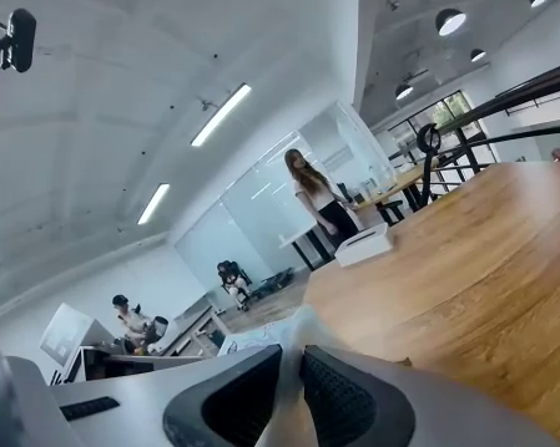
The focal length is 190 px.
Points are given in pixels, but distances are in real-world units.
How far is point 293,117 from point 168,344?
3792mm

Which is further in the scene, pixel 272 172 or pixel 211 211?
pixel 211 211

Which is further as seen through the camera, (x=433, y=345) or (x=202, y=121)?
(x=202, y=121)

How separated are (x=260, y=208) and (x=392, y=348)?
11.992ft

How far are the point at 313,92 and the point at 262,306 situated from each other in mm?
3983

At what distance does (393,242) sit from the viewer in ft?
1.88

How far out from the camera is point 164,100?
2459mm

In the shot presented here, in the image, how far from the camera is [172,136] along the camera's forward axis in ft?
10.34

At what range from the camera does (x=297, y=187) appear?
1.75 m

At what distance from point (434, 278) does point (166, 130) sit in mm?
3960

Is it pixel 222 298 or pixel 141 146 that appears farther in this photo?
pixel 222 298

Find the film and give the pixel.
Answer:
(288, 400)

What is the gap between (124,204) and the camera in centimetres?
368.3

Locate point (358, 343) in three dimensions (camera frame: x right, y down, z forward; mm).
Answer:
(148, 223, 291)

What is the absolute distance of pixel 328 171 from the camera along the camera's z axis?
11.535 feet

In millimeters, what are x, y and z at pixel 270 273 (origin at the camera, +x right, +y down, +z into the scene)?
(-227, 1090, 4010)

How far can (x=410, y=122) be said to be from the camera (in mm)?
4684

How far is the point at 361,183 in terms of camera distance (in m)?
1.68
